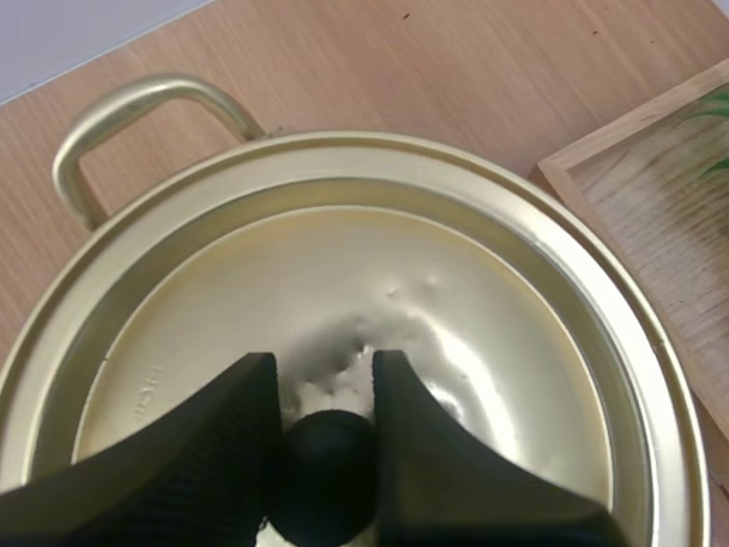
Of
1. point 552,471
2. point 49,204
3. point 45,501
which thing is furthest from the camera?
point 49,204

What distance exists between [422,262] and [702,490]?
85mm

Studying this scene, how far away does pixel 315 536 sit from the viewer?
4.45 inches

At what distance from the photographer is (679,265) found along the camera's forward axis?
200 millimetres

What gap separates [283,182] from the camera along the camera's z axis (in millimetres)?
146

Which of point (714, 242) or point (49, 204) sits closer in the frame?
point (714, 242)

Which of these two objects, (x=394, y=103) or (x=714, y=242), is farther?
(x=394, y=103)

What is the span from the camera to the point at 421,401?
3.90 inches

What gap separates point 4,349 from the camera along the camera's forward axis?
0.719 feet

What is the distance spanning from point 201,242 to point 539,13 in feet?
0.613

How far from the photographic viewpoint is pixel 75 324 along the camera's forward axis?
0.468 feet

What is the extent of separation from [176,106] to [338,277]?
5.61 inches

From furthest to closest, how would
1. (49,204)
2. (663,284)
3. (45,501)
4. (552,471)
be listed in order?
(49,204)
(663,284)
(552,471)
(45,501)

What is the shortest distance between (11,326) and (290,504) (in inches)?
6.49

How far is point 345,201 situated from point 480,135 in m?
0.103

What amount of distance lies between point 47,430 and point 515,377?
11.7 cm

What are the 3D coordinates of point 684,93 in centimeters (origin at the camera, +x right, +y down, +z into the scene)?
(12.1, -6.8, 19.9)

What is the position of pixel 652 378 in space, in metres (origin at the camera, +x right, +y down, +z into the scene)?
(0.070, 0.026, 0.130)

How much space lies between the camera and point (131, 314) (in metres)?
0.147

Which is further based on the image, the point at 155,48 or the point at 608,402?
the point at 155,48

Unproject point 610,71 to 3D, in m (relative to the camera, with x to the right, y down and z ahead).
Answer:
(0.107, -0.088, 0.230)

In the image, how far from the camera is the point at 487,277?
5.57 inches

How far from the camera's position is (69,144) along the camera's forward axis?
5.33 inches
